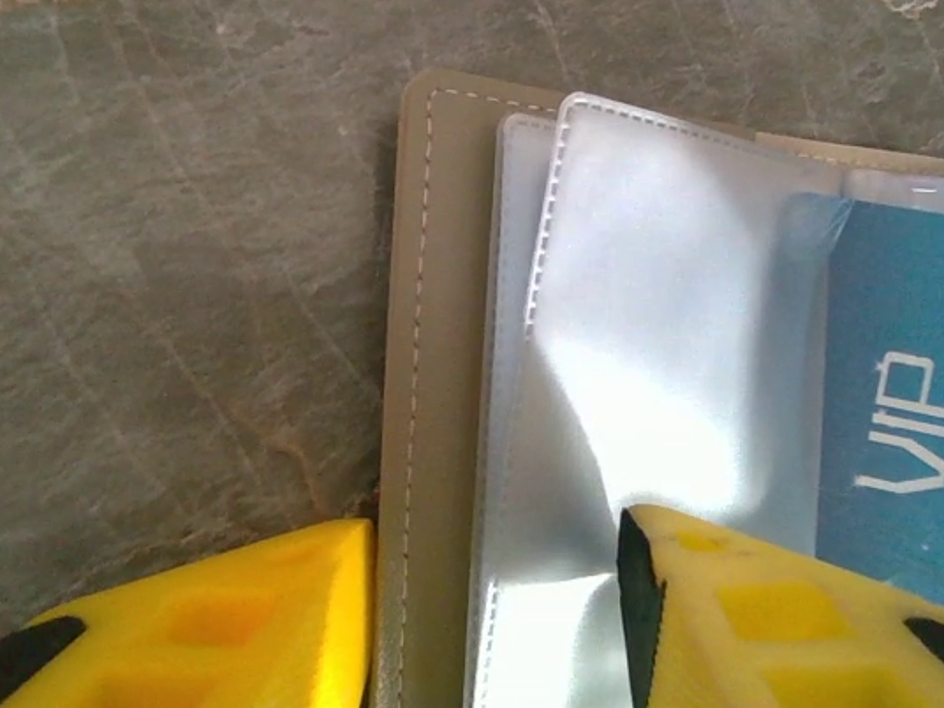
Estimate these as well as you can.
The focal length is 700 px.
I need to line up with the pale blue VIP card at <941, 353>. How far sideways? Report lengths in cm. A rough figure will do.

7 cm to the right

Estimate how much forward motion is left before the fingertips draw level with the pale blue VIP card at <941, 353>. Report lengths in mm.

19 mm

